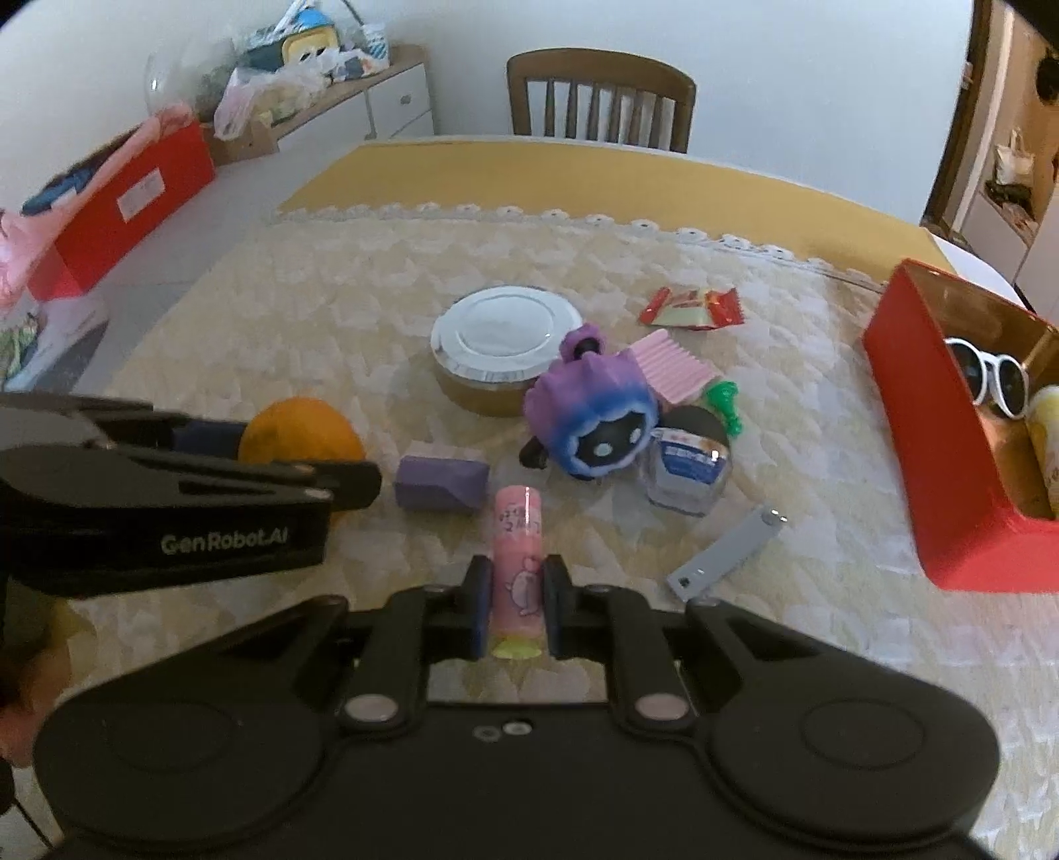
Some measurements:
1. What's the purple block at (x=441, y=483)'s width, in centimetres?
approx. 2.3 centimetres
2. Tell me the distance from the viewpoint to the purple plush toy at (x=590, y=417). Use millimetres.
approx. 177 millimetres
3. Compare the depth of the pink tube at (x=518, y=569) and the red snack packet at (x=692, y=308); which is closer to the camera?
the pink tube
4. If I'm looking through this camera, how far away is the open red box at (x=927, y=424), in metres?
approx. 0.179 metres
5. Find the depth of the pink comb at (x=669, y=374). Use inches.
approx. 9.1 inches
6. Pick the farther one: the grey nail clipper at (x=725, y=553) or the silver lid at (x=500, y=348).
the silver lid
